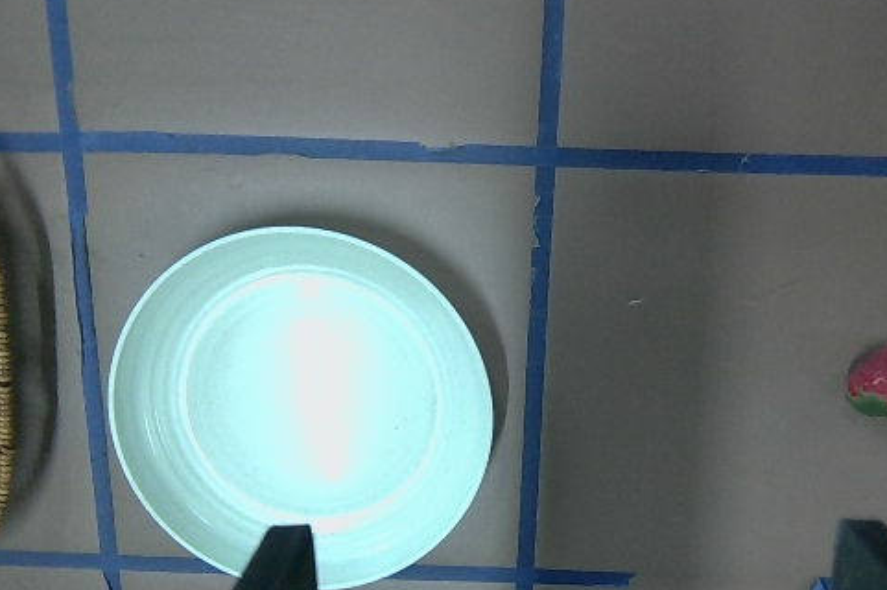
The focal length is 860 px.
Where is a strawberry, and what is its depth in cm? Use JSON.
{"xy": [878, 382], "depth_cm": 43.7}
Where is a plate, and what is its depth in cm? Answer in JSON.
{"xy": [297, 378], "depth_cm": 45.8}
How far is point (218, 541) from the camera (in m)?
0.47
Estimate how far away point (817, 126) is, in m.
0.43
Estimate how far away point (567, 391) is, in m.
0.47
